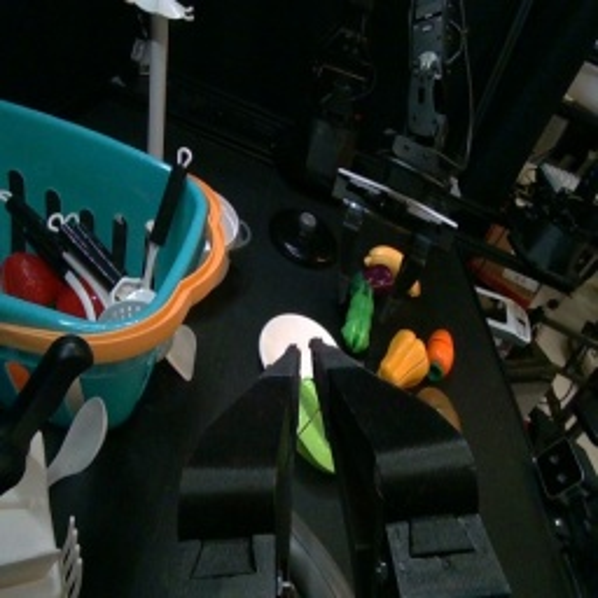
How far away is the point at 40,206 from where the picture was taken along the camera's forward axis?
0.39m

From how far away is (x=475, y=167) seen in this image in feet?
2.88

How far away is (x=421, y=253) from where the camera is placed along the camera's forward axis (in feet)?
1.34

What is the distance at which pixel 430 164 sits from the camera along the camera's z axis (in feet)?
1.31
